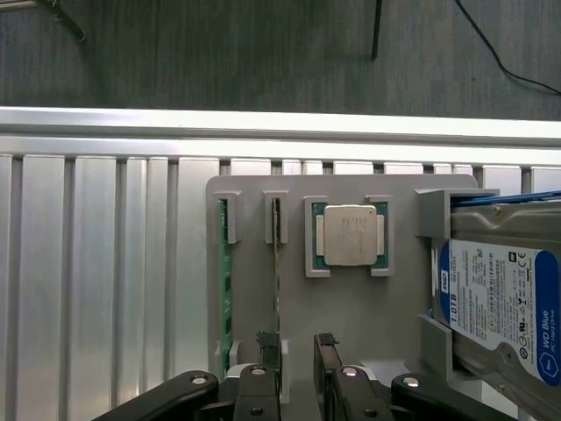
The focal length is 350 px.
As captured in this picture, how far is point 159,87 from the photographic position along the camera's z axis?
1095 mm

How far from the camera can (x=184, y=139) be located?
0.912 ft

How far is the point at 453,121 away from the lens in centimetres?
27.4

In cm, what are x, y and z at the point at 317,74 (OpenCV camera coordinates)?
(12.4, -45.8, 112.2)

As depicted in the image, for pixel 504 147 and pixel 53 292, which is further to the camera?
pixel 504 147

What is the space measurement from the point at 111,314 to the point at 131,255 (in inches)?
1.84

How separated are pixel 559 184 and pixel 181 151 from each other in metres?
0.30

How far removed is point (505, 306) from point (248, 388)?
5.85 inches

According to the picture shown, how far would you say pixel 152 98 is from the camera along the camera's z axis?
1092 mm

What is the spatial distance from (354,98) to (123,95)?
74.3cm

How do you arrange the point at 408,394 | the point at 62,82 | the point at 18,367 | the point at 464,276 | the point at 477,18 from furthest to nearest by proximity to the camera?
the point at 477,18, the point at 62,82, the point at 18,367, the point at 464,276, the point at 408,394

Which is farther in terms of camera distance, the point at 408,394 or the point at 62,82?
the point at 62,82

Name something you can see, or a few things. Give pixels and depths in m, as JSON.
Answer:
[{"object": "silver processor chip", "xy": [350, 235], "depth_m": 0.247}, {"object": "blue-labelled hard drive", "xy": [500, 307], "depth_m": 0.180}, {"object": "grey fixture", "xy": [351, 317], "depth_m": 0.260}]

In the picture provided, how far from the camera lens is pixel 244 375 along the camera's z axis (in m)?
0.10

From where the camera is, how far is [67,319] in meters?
0.26

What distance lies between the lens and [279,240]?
24.0 centimetres

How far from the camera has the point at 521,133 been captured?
27.4cm

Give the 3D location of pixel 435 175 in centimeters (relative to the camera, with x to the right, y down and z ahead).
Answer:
(12.0, -3.0, 26.6)
